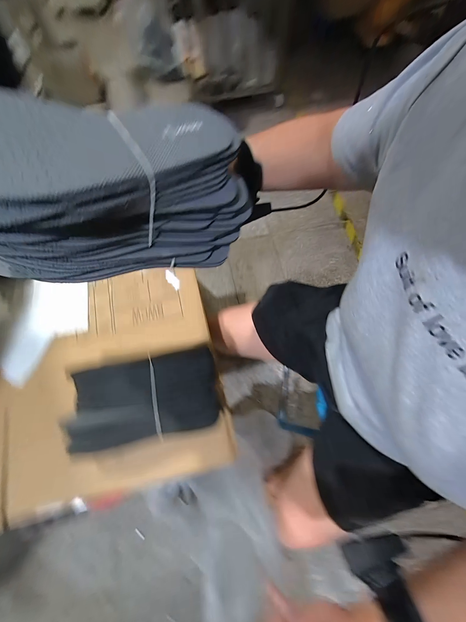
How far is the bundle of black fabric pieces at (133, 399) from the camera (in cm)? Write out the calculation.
Endpoints: (63, 425), (218, 392)
Actual span ≈ 26.2 cm
Span in pixels = √((218 − 63)² + (425 − 392)²) = 158 px
Focal length ≈ 240 px
Distance = focal length × actual span ÷ span in pixels = 240 × 26.2 ÷ 158 = 39.8 cm
